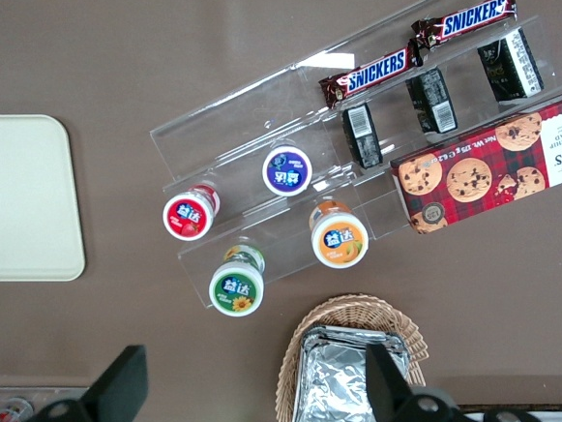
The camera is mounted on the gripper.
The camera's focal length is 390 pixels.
* **measured depth of the spot at pixel <458, 337>:** 63.1cm
* **line length the spot at pixel <458, 337> to the spot at pixel <319, 222>:** 40.5cm
* **the spot at pixel <66, 274> camera distance:** 61.2cm
* **spatial distance the spot at pixel <148, 23> to the spot at pixel <425, 111>:** 39.3cm
* **dist the spot at pixel <454, 398> to the spot at pixel <66, 274>:** 67.2cm
* **depth margin the spot at pixel <148, 23> over the spot at pixel <319, 222>:** 15.9cm
* **depth at the spot at pixel <425, 111>:** 45.6cm
